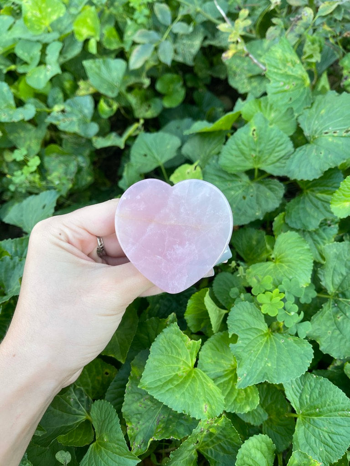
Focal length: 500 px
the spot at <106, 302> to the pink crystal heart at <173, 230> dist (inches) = 2.5
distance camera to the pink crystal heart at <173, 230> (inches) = 12.3
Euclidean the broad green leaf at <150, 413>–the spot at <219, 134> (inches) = 9.9
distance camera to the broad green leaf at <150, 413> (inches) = 14.0
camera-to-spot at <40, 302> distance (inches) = 12.7
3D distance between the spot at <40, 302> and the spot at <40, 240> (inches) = 1.7
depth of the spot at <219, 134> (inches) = 18.1
